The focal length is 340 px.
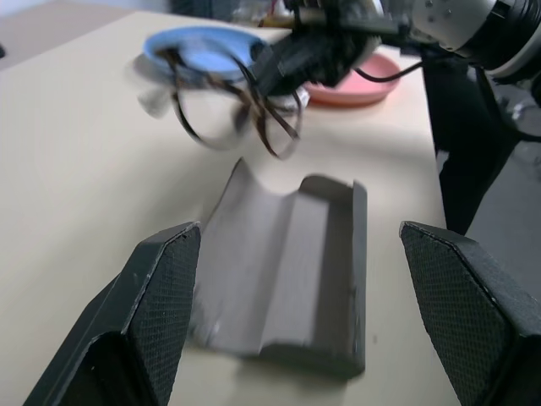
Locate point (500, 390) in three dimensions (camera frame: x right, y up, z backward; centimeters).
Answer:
(4.2, -3.4, -6.1)

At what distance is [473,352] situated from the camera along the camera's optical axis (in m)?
0.066

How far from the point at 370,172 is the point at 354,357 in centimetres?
19.9

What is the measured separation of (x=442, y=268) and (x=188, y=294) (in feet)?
0.209

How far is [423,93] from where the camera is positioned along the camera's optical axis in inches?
19.30

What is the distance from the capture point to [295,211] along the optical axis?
0.281 metres

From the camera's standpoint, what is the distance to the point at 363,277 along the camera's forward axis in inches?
8.87

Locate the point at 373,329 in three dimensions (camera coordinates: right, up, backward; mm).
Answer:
(66, -80, -213)

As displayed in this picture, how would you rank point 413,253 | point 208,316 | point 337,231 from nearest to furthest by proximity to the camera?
1. point 413,253
2. point 208,316
3. point 337,231

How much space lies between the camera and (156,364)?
0.216ft

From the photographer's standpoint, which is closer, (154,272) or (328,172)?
(154,272)

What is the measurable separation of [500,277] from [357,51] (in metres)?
0.194

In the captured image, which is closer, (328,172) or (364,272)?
(364,272)

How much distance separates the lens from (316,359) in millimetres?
190

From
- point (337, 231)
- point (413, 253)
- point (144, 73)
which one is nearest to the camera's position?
point (413, 253)

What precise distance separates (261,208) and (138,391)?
22.7cm

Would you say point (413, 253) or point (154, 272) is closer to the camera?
point (154, 272)

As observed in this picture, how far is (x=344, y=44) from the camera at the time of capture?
0.715 feet

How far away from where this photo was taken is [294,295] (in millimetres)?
224

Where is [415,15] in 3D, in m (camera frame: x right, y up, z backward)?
(0.115, 0.150, -0.263)

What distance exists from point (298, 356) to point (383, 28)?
206mm

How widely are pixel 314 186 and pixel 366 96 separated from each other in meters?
0.221

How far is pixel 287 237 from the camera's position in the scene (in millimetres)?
262
